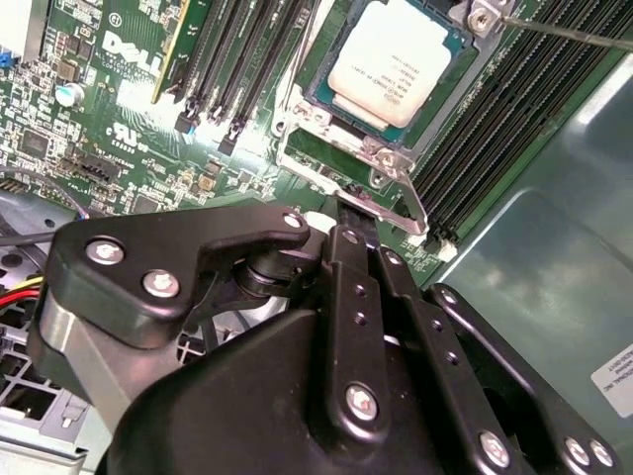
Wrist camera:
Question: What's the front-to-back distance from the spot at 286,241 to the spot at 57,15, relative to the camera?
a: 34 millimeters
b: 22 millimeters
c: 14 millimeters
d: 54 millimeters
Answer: d

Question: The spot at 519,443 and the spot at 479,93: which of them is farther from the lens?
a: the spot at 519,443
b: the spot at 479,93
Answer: b

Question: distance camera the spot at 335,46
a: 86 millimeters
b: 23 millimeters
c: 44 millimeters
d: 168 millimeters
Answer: d

